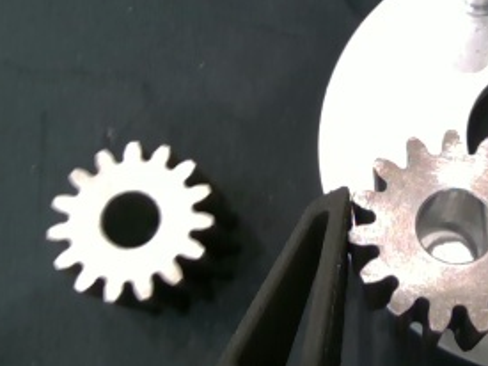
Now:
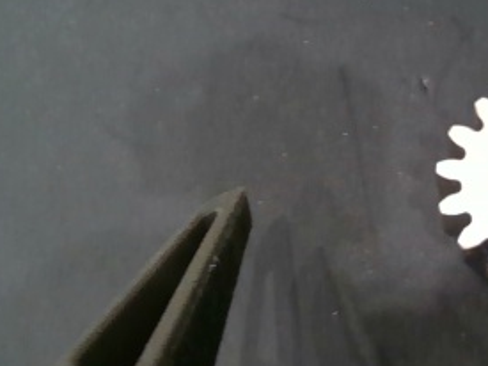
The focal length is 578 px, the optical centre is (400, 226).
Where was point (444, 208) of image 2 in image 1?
[52, 234]
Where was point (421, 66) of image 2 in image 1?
[109, 120]
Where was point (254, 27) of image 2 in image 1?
out of view
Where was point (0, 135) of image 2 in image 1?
out of view
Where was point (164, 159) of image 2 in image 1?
out of view
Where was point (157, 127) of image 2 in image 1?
out of view
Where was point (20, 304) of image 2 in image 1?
out of view
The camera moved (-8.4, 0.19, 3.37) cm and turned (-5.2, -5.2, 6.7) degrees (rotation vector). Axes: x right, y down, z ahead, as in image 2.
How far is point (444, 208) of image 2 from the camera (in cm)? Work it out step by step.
In image 1: (52, 234)
Lens distortion: small
Corrected for the turn = (52, 234) rotated by (5.2, 5.2, -6.7) degrees = (120, 218)
Parallax in x = 120 - 444 = -324 px
Pixels from centre = 120 - 400 = -280 px
Depth = (focal length * move right - pixels from centre * move ahead) / parallax = (578 * (-8.4) - (-280) * 3.37) / (-324) = (-4855.2 - (-943.6)) / (-324) = -3911.6 / (-324) = 12.1 cm
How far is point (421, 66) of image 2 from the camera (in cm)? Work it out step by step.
In image 1: (109, 120)
Lens distortion: small
Corrected for the turn = (109, 120) rotated by (5.2, 5.2, -6.7) degrees = (155, 102)
Parallax in x = 155 - 421 = -266 px
Pixels from centre = 155 - 400 = -245 px
Depth = (focal length * move right - pixels from centre * move ahead) / parallax = (578 * (-8.4) - (-245) * 3.37) / (-266) = (-4855.2 - (-825.65)) / (-266) = -4029.55 / (-266) = 15.1 cm
